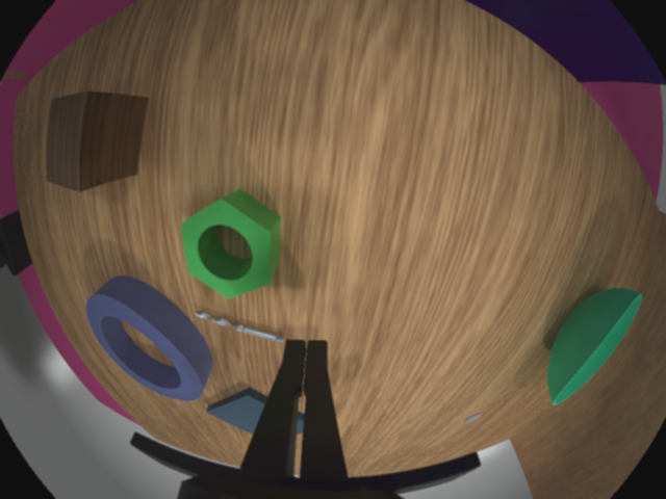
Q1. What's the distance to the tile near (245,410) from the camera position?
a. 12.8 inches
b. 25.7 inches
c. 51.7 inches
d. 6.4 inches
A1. d. 6.4 inches

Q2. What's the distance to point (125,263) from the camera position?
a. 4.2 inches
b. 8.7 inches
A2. a. 4.2 inches

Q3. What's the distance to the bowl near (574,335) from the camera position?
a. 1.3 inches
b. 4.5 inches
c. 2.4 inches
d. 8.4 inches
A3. b. 4.5 inches

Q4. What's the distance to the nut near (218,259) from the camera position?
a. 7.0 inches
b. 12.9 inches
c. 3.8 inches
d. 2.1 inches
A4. c. 3.8 inches

